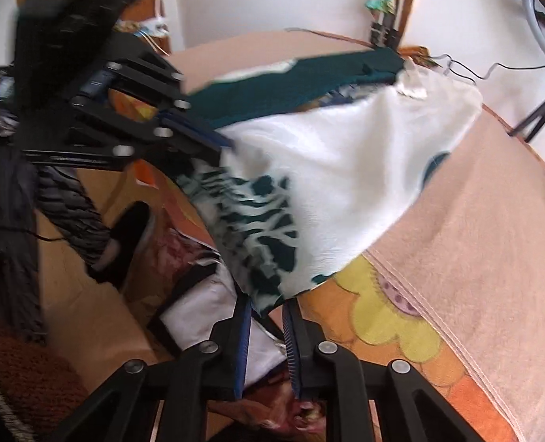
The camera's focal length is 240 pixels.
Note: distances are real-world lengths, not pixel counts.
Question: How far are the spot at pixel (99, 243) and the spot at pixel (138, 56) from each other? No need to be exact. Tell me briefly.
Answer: ~35 cm

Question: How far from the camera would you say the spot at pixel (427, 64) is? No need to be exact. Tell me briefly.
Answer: Estimated at 39 cm.

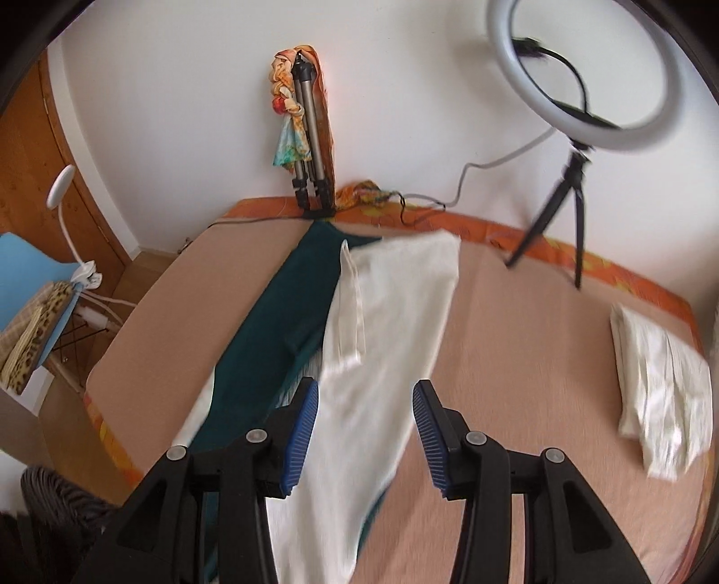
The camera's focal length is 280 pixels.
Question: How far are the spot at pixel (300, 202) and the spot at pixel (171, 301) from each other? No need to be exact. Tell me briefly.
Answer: ~30 cm

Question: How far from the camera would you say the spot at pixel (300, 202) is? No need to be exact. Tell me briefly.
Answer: Estimated at 48 cm.

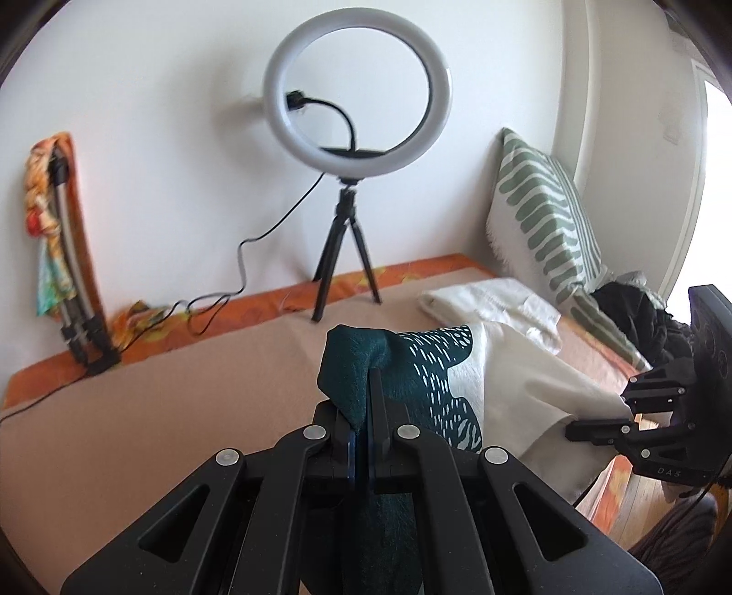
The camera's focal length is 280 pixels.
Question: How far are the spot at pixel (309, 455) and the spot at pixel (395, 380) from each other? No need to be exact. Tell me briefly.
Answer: ~6 cm

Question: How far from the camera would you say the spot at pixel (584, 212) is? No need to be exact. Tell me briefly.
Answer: Estimated at 77 cm.

